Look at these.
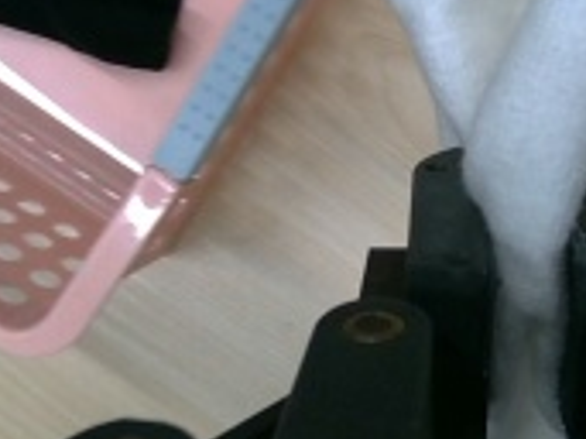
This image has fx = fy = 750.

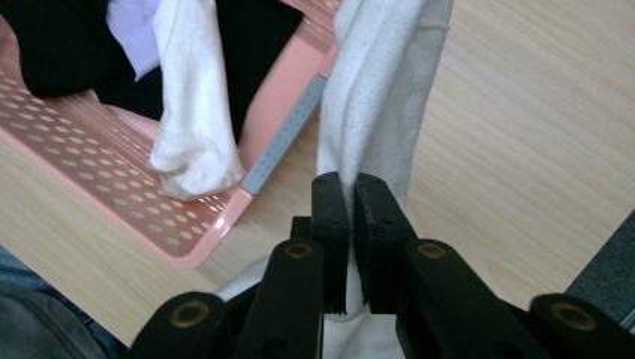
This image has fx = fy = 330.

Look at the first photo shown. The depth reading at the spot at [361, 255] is 275 mm.
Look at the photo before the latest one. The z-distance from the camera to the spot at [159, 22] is 271 mm.
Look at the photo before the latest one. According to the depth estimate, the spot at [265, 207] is 283 mm from the camera.
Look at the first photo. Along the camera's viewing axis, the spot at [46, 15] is 279 mm out.
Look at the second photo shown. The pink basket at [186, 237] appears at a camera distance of 226 mm.
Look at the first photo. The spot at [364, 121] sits 268 mm from the camera.
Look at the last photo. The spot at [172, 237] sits 215 mm from the camera.
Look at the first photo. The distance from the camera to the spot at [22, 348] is 218 mm.
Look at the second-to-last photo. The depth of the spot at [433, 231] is 84 mm.
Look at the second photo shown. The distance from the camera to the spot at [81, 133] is 264 mm.
